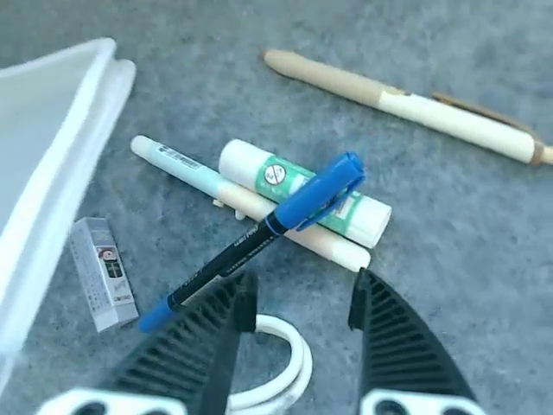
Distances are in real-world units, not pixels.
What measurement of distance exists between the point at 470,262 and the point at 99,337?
0.193 metres

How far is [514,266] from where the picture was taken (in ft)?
0.501

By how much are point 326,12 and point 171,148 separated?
107mm

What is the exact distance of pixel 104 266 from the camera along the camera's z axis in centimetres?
20.2

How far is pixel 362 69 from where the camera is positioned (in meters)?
0.184

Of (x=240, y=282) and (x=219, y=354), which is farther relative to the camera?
(x=240, y=282)

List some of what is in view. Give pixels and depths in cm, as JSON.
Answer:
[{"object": "green-banded glue stick", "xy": [254, 169], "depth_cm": 17.7}, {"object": "pale slim pen", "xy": [182, 164], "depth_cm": 20.0}]

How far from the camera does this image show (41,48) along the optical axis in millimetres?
263

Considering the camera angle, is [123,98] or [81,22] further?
[81,22]

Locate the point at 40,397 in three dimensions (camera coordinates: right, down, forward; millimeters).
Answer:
(-144, 111, 227)

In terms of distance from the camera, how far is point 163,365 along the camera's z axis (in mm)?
85

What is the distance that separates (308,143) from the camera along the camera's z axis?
0.617ft

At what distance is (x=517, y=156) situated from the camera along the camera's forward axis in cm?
15.2

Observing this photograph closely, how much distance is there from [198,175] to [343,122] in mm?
76

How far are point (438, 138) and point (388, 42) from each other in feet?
0.171

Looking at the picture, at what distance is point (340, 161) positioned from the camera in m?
0.149

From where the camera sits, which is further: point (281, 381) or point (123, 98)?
point (123, 98)

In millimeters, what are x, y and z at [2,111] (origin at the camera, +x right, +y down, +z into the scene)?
(-197, -67, 269)
